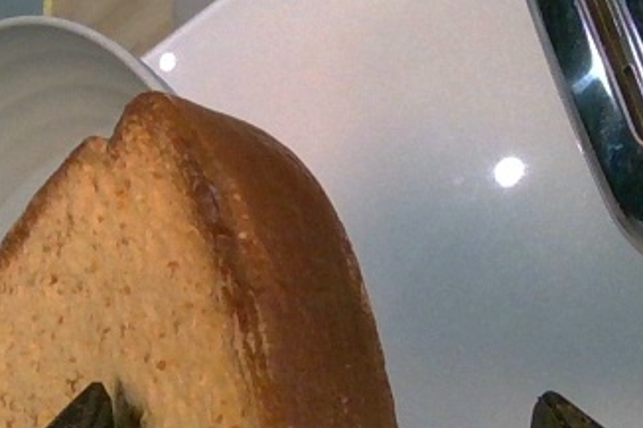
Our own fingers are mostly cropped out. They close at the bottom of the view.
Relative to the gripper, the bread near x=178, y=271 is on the left.
